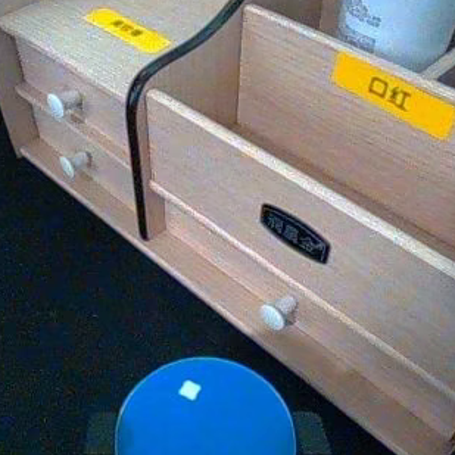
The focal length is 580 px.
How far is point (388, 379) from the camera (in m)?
0.222
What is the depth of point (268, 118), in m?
0.266
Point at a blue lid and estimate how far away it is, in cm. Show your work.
Pixel: (205, 436)
Edges: (117, 444), (295, 444)
Size in pixels = 295 - 117 = 178 px
Actual size ≈ 4.7 cm
Distance from the camera = focal length * actual size / size in pixels = 580 * 4.7 / 178 = 15.3 cm
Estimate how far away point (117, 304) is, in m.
0.272
